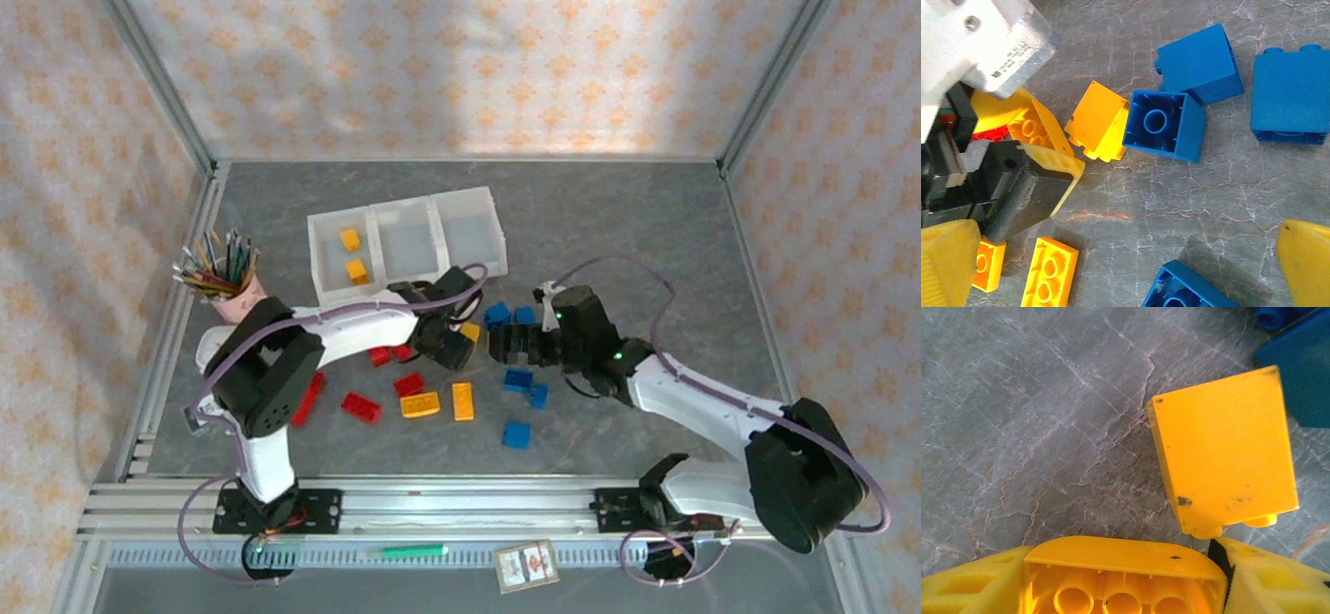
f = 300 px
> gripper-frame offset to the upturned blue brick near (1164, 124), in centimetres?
From the current fingertip position, the upturned blue brick near (1164, 124) is reached by moving 1.8 cm right, 0.6 cm up and 6.7 cm forward.
